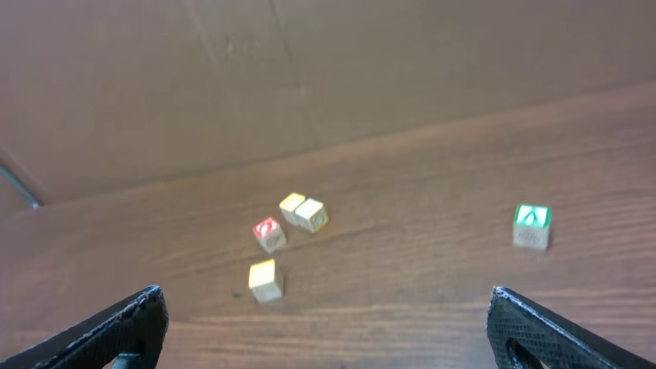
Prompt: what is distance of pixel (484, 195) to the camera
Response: 414 mm

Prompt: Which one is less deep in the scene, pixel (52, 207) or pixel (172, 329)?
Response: pixel (172, 329)

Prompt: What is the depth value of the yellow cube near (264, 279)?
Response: 367 mm

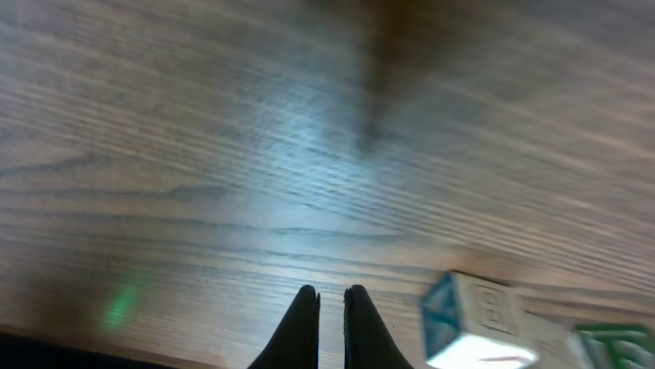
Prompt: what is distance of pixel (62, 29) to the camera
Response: 91 mm

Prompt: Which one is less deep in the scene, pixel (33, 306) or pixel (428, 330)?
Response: pixel (428, 330)

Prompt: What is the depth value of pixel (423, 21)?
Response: 81 mm

